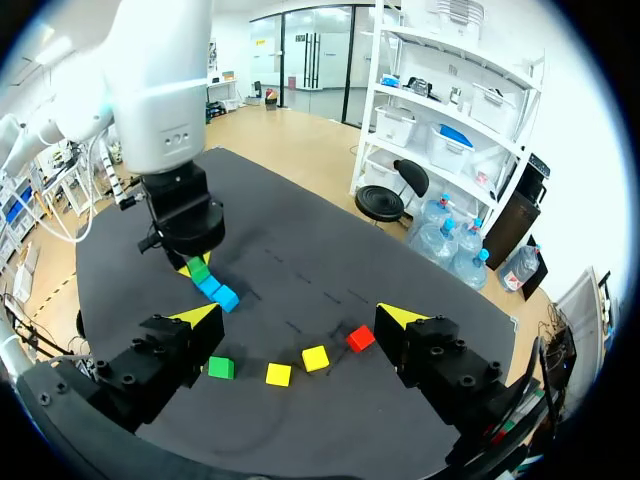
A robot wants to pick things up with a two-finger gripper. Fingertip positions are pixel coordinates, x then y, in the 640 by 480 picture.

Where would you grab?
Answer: [[296, 365], [330, 355]]

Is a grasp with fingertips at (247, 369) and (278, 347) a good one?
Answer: No

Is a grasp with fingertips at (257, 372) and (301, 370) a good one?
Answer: Yes

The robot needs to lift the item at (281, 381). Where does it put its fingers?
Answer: [[261, 373], [297, 378]]

